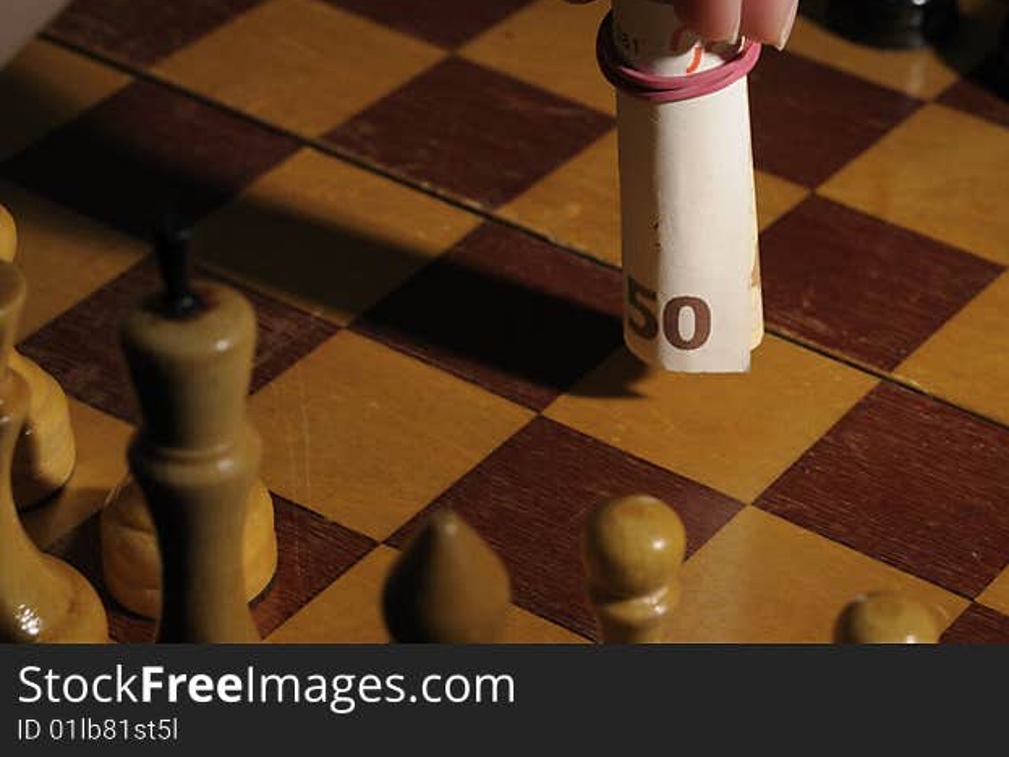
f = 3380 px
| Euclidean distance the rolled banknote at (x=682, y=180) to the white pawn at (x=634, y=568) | 11.7 cm |
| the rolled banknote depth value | 59.4 cm |
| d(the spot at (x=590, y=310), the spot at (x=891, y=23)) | 13.4 cm |
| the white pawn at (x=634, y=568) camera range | 49.2 cm |
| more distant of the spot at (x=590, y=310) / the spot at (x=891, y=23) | the spot at (x=891, y=23) |
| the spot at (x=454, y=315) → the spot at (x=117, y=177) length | 8.8 cm |
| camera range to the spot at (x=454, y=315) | 64.2 cm |
